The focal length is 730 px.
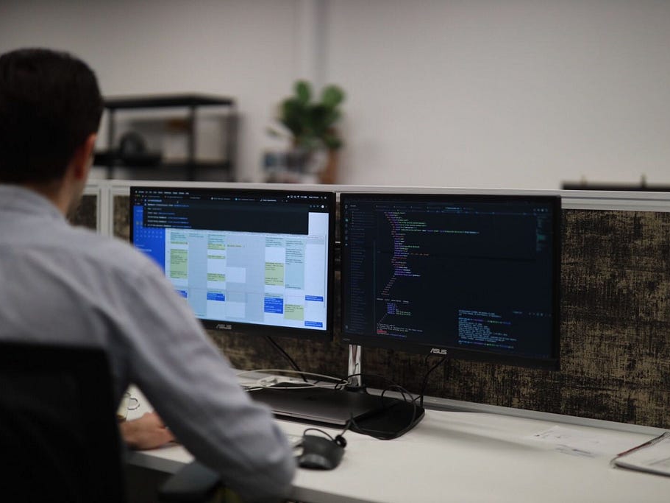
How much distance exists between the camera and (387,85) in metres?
4.78

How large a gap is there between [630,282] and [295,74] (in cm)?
399

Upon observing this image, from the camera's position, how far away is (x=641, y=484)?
1.09 m

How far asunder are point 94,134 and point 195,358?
313mm

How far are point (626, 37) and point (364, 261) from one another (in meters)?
3.27

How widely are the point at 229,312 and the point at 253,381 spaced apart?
7.5 inches

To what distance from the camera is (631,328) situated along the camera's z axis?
1337 mm

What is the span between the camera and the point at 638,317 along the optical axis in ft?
4.37

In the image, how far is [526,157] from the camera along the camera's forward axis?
4319 millimetres

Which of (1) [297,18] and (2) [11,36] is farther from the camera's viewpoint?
(2) [11,36]

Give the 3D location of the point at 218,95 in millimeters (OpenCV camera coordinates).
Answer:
(-872, -1170, 5458)

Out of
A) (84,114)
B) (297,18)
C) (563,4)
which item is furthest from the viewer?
(297,18)

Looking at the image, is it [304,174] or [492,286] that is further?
[304,174]

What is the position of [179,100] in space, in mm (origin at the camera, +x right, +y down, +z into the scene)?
(-1107, -1070, 5166)

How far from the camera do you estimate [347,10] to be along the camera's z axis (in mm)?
4879

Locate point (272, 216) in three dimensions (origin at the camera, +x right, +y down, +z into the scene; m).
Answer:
(-0.13, -0.07, 1.46)

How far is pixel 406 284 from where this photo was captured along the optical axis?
135cm

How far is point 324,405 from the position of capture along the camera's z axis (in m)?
1.42

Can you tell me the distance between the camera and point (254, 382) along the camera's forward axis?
5.28ft

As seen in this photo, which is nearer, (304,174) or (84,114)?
(84,114)

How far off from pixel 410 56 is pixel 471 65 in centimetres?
42

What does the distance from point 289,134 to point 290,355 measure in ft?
11.7

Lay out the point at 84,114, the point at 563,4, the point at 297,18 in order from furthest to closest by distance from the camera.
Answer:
the point at 297,18, the point at 563,4, the point at 84,114
